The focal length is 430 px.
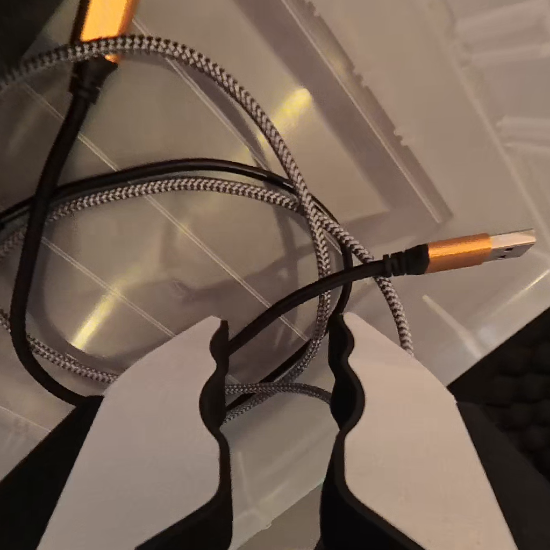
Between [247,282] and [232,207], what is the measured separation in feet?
0.092

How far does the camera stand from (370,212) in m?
0.165

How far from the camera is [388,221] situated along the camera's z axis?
16.7cm

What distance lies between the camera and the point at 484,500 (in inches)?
2.58

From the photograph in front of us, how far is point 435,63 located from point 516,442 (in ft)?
0.580

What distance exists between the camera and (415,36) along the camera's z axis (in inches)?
4.33

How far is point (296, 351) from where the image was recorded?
0.580 feet

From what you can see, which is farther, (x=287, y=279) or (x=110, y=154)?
(x=287, y=279)

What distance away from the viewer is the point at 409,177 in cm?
16.3

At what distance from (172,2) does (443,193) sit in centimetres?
10.6

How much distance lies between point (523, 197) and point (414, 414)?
0.070 metres

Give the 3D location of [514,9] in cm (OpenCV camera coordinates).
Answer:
(4.1, -4.3, 8.2)

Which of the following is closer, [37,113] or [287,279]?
[37,113]

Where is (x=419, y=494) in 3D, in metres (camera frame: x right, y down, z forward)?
(0.024, 0.037, 0.067)

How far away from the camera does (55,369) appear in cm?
16.5

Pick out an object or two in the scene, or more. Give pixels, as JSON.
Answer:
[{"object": "clear plastic bin", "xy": [523, 68]}]

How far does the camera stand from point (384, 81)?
14.0cm
